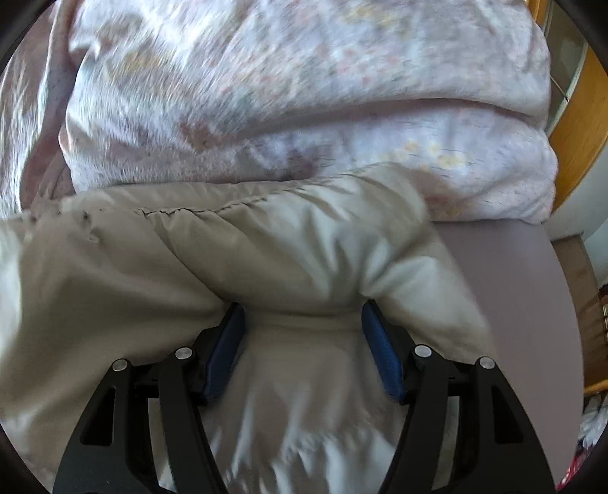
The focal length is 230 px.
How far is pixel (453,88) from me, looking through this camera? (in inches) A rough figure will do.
4

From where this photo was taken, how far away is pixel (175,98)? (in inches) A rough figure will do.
4

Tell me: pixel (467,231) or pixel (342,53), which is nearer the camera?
pixel (342,53)

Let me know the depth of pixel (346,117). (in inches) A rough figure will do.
6

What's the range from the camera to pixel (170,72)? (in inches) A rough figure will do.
4

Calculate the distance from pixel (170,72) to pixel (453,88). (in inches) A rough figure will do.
7

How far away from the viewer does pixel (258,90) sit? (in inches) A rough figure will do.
4

